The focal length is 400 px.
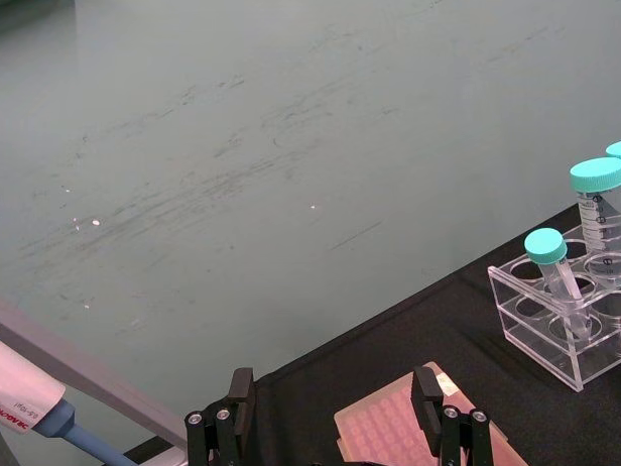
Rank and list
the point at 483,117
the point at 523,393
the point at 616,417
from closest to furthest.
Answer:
the point at 616,417
the point at 523,393
the point at 483,117

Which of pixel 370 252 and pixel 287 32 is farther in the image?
pixel 370 252

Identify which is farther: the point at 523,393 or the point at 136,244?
the point at 136,244

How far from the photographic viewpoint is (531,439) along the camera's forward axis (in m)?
0.315

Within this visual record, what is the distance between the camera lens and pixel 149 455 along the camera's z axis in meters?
0.449

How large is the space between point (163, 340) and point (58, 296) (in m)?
0.174

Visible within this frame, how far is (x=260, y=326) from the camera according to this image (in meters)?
0.711

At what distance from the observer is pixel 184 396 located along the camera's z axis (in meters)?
0.698

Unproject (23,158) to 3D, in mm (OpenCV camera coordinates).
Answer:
(-408, -106, 558)

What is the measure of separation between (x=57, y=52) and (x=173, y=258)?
1.097ft

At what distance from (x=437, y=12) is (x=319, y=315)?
56.7 cm

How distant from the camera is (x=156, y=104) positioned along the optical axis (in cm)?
58.8

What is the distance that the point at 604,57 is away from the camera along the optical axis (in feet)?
2.550

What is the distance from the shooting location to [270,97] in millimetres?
629

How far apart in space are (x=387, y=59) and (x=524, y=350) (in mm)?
499

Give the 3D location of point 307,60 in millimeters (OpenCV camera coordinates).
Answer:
(-4, -276, 629)

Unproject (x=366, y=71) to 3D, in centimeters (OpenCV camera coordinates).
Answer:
(9.3, -27.0, 65.8)

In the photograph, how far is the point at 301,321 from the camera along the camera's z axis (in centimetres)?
73.2

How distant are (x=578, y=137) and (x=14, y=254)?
103.8 cm

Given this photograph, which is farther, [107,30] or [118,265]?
[118,265]

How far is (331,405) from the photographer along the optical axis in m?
0.416

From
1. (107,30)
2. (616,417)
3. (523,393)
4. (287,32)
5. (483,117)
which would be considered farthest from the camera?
(483,117)

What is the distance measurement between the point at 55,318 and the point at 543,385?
65.4 centimetres
